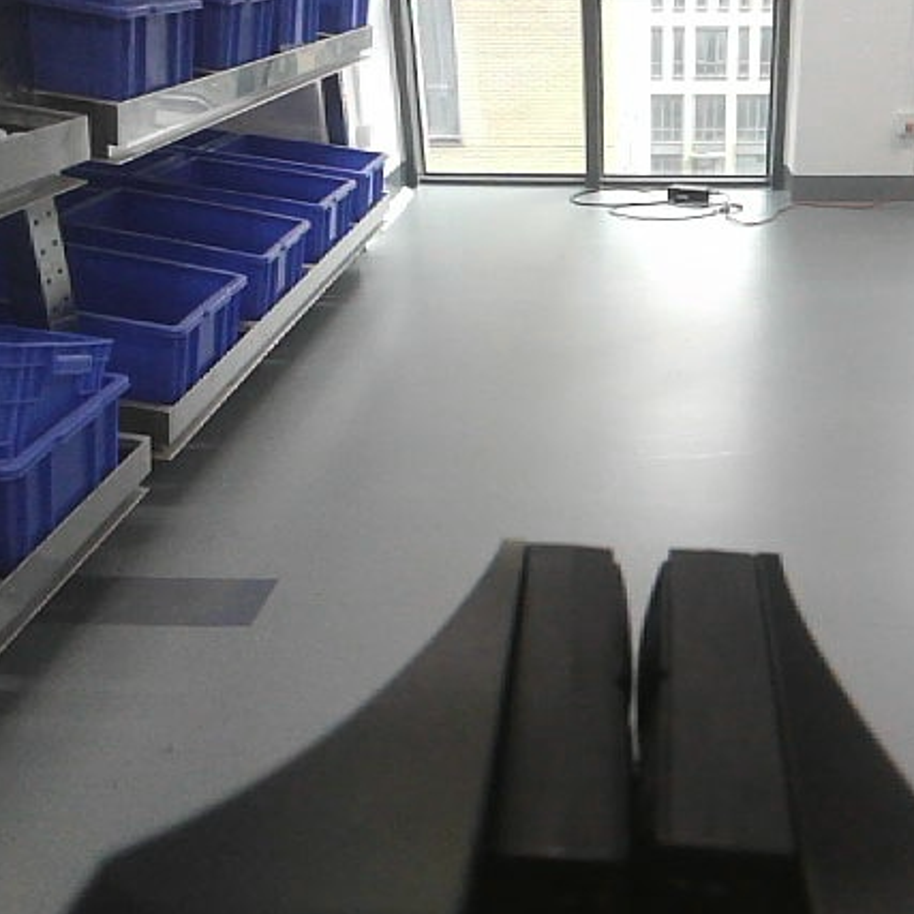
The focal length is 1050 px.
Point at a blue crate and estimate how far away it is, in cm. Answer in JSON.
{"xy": [99, 50], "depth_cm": 173.6}
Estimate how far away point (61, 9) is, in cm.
171.5
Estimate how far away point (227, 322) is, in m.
2.174
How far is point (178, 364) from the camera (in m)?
1.927
